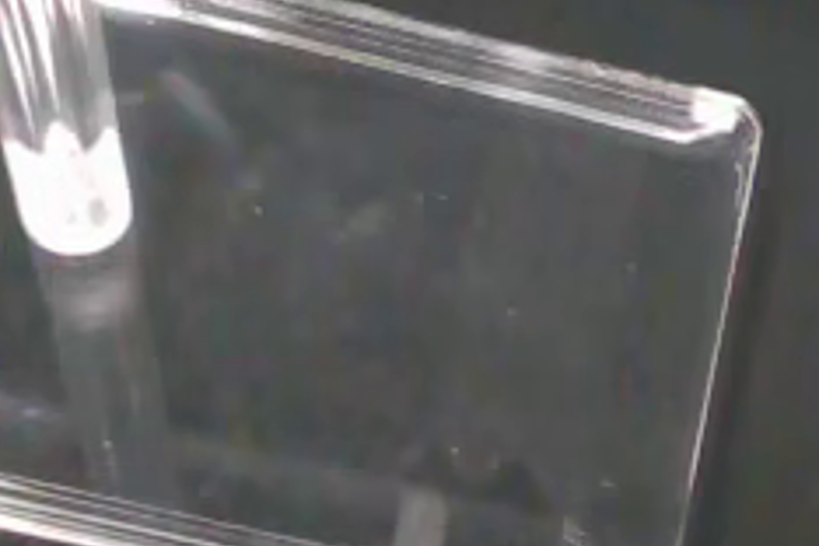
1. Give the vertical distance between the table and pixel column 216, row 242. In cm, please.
0.0 cm
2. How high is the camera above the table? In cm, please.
30.0 cm
